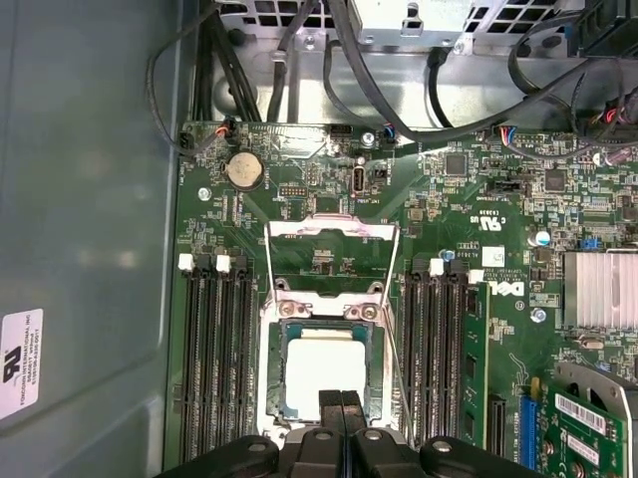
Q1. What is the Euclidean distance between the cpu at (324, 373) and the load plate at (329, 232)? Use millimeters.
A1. Looks like 79 mm.

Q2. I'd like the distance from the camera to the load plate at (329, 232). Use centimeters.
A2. 22.8 cm.

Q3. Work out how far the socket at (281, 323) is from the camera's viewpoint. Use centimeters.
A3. Roughly 22.2 cm from the viewpoint.

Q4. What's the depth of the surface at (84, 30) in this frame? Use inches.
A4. It's about 5.6 in away.

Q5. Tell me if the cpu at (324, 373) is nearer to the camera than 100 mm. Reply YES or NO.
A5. NO

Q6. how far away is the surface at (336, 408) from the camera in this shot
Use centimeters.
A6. Approximately 13.7 cm.

